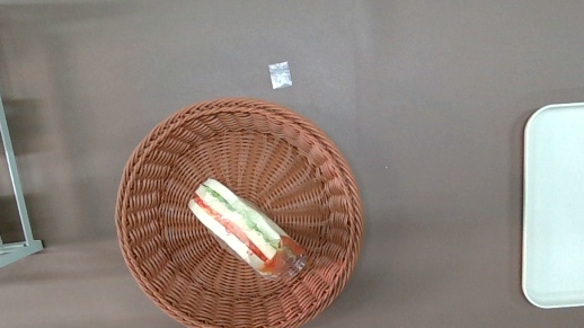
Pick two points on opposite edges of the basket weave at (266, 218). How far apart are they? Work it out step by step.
Real size ≈ 29.3 cm
Edge pixels: (116, 218), (362, 218)
Apparent size = 362 − 116 = 246 px
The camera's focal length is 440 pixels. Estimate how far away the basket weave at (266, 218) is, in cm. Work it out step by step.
Distance from the camera = focal length × real size / apparent size = 440 × 29.3 / 246 = 52.4 cm
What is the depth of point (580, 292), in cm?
57.7
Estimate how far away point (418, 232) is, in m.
0.57
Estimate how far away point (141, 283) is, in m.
0.54
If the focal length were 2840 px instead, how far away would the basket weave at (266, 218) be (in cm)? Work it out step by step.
Distance from the camera = focal length × real size / apparent size = 2840 × 29.3 / 246 = 338.3 cm
